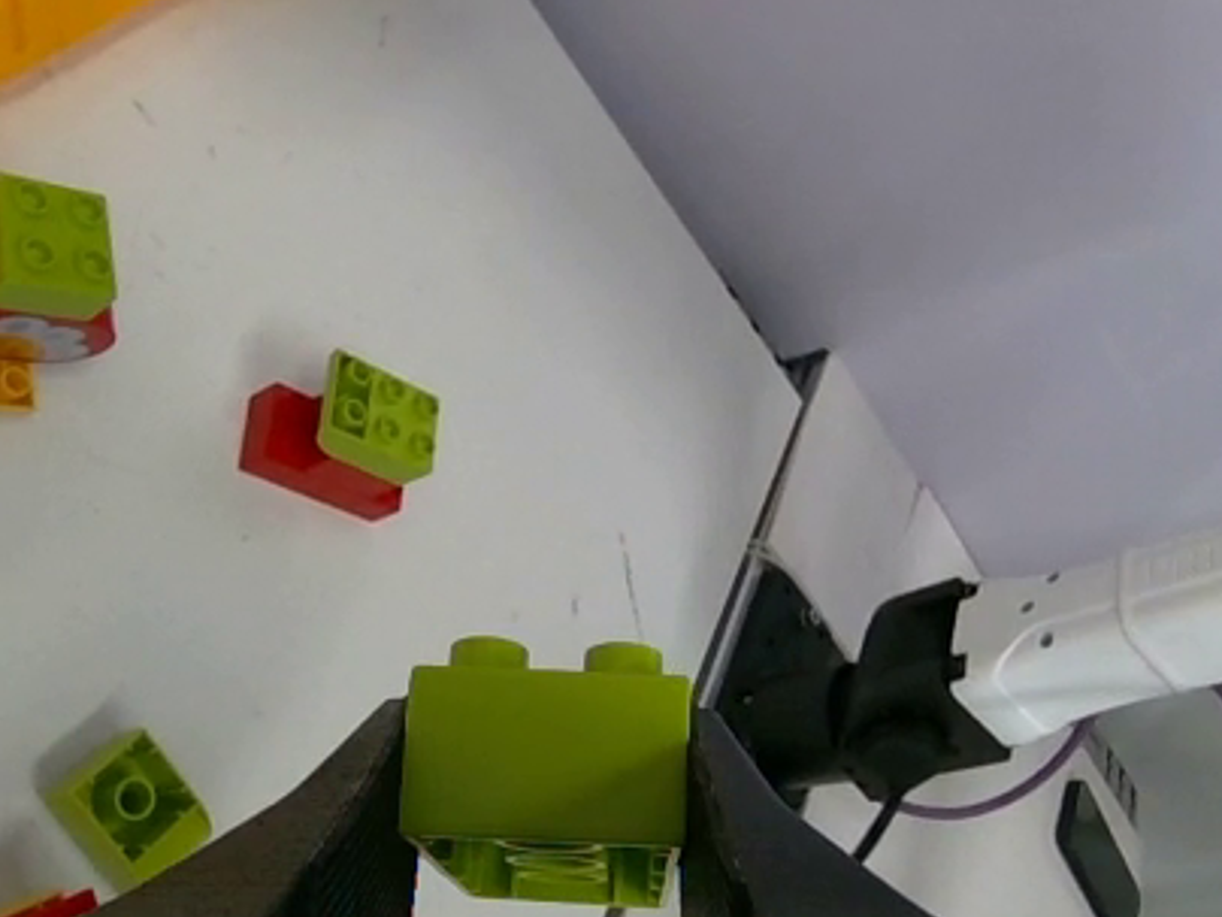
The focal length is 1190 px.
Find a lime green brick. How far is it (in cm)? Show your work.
Position in the image: (40, 240)
Edges: (43, 183), (43, 313)
Span in the image = 313 − 183 = 130 px
True span ≈ 3.5 cm
Distance = focal length × true span ÷ span in the image = 1190 × 3.5 ÷ 130 = 32.0 cm
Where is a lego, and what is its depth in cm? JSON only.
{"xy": [128, 803], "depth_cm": 37.7}
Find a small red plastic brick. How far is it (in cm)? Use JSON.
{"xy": [282, 452], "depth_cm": 44.0}
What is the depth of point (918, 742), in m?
0.548
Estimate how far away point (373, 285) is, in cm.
51.7
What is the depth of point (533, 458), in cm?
57.1
